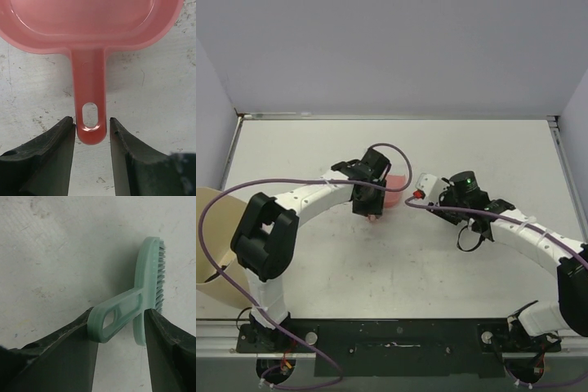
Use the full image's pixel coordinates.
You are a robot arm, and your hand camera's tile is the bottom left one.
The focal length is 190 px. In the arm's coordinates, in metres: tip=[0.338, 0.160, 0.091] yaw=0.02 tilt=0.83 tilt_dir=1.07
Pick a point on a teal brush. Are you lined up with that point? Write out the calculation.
Teal brush: at (150, 272)
Going straight down, the gripper lands at: (88, 292)
Offset right in the picture: about 0.048 m
Offset up in the picture: about 0.027 m
Picture right, in the arm's axes = (cos(yaw), sin(yaw)) = (cos(0.02), sin(0.02)) = (1.000, 0.020)
Picture up, in the arm's axes = (-sin(yaw), cos(yaw)) = (-0.020, 1.000)
Move = offset right * picture right + offset up * picture up = 0.048 * (1.000, 0.020) + 0.027 * (-0.020, 1.000) = (0.047, 0.028) m
Target = tip + move = (0.338, 0.160) + (0.047, 0.028) = (0.385, 0.188) m
Distance to move = sqrt(0.047^2 + 0.028^2) = 0.055 m
Lined up (within 0.02 m)? 0.055 >= 0.02, so no
